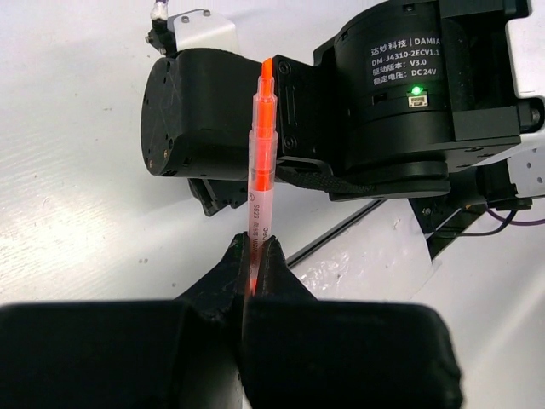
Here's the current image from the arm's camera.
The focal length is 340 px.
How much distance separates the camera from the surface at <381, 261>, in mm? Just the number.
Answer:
476
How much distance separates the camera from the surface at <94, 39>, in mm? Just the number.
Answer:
342
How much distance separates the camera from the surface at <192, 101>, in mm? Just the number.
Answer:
131
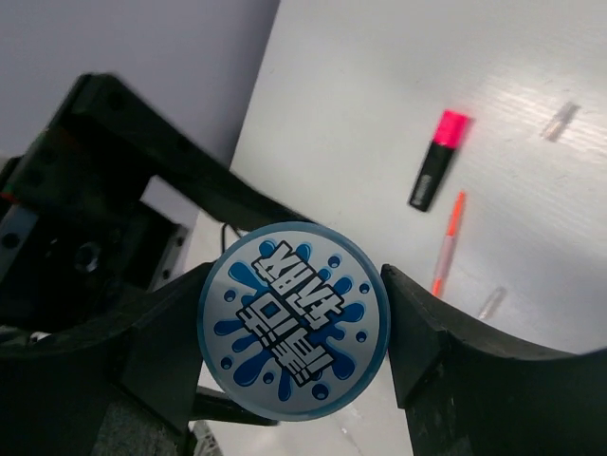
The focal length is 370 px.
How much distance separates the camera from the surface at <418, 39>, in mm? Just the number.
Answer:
398
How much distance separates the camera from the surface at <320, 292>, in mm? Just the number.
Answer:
118
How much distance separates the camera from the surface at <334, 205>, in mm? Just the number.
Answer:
502
